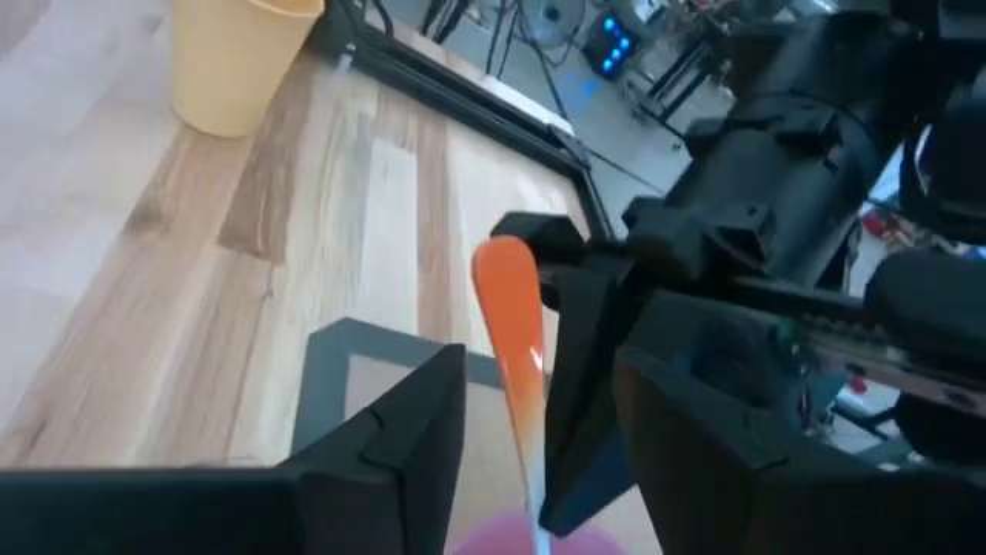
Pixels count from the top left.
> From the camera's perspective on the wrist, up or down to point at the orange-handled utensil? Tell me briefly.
Nudge it up.
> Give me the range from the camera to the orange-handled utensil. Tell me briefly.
The camera is 114 mm from the orange-handled utensil.
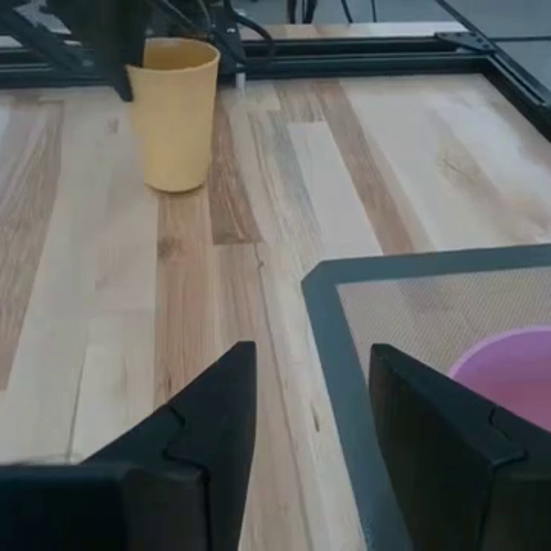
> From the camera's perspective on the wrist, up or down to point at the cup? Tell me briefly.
Nudge it up.
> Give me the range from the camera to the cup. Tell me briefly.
The camera is 380 mm from the cup.
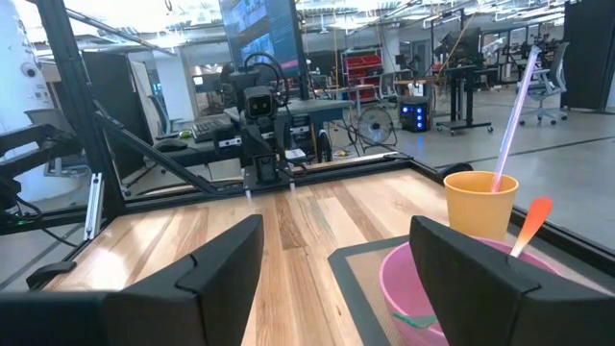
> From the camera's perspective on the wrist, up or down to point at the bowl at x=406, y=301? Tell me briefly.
Nudge it down.
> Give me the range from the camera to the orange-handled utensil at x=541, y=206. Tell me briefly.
The camera is 316 mm from the orange-handled utensil at x=541, y=206.
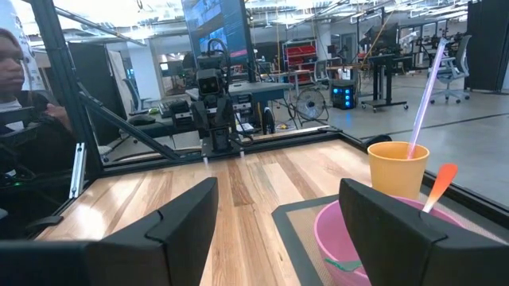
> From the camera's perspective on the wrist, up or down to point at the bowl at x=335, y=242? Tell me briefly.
Nudge it down.
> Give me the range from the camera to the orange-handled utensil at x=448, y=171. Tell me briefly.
The camera is 316 mm from the orange-handled utensil at x=448, y=171.
